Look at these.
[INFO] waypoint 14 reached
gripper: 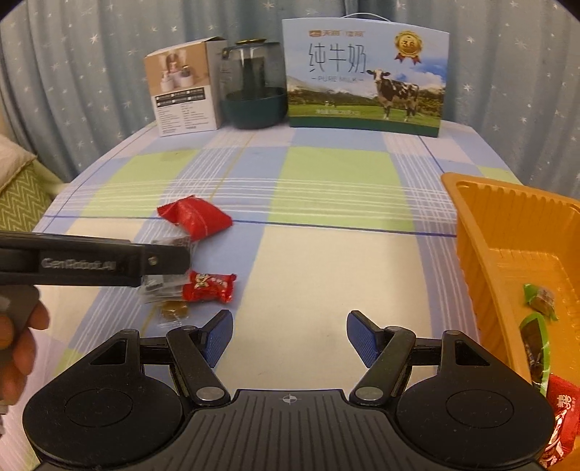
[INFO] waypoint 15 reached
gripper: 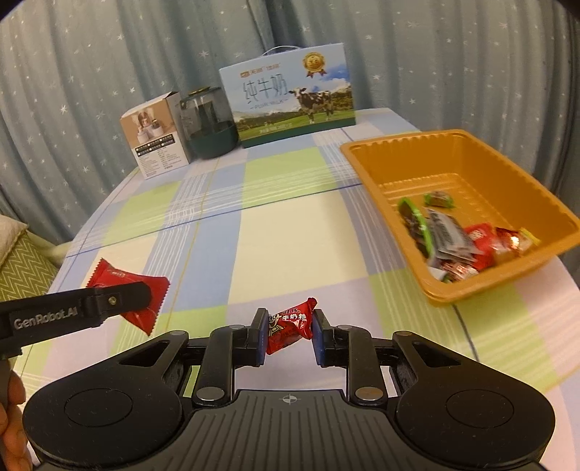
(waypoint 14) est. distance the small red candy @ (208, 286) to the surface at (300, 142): 28.8 centimetres
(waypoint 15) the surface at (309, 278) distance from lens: 28.0 centimetres
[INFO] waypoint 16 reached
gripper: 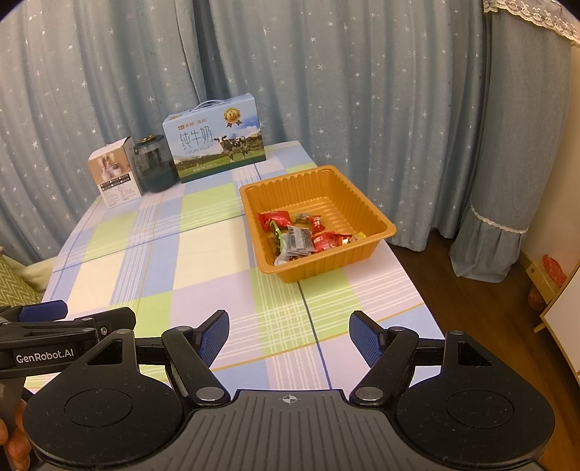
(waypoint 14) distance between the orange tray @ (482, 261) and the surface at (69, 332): 33.3 centimetres
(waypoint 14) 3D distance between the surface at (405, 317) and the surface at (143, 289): 19.4 centimetres
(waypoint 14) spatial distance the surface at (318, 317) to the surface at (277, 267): 5.8 centimetres
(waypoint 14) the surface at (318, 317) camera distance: 19.1 centimetres
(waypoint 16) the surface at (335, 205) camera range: 57.0 centimetres
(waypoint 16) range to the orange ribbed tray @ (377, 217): 42.8 centimetres
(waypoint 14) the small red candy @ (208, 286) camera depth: 19.5 centimetres
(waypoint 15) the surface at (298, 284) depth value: 27.8 centimetres
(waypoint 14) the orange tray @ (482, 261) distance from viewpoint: 13.4 centimetres
